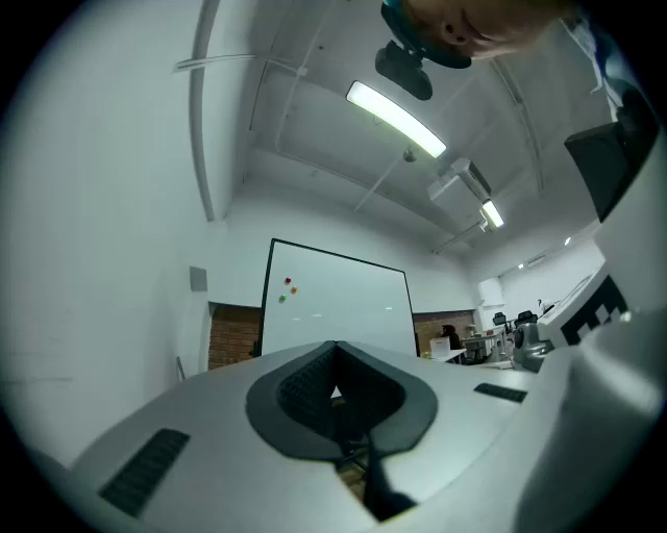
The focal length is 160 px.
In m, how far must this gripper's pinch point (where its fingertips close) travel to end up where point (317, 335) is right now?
0.751

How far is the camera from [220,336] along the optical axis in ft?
3.793

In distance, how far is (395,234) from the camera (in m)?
2.752

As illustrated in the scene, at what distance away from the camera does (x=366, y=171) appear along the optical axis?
1.984 metres

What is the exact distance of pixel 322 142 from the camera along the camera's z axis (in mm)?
1604

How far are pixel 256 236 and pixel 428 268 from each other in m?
3.061

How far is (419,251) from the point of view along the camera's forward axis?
2.959m

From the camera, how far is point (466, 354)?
82.53 inches

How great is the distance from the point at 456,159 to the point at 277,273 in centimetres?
256.1

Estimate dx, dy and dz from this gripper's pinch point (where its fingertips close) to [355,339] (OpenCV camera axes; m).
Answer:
(0.120, 0.387, 0.777)

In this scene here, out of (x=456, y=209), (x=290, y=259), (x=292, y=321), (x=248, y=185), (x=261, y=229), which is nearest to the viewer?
(x=292, y=321)

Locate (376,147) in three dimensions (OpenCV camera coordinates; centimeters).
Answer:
(52.7, -149.5, 165.4)

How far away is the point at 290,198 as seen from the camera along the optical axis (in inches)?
76.85

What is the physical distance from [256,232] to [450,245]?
12.745 ft

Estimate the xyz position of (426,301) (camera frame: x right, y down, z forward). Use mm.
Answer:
(1602, 606, 2475)

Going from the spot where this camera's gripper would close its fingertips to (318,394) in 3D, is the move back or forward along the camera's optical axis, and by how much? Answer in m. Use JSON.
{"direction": "back", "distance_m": 0.036}

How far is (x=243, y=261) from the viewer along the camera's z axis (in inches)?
54.76

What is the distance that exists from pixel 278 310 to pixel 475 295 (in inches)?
204.34

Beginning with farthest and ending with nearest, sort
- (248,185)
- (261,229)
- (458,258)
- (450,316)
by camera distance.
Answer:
1. (458,258)
2. (450,316)
3. (248,185)
4. (261,229)

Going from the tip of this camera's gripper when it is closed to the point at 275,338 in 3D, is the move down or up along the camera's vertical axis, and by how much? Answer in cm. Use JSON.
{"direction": "down", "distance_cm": 28.9}

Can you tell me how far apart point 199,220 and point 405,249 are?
294.8 centimetres

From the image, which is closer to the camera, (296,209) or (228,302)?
(228,302)

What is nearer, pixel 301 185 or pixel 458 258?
pixel 301 185

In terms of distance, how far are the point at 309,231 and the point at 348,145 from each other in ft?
3.913

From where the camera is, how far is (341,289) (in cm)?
97.5

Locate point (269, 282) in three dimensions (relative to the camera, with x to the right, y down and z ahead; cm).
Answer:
(-33.3, 8.2, 76.8)

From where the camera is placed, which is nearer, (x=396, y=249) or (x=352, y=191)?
(x=352, y=191)
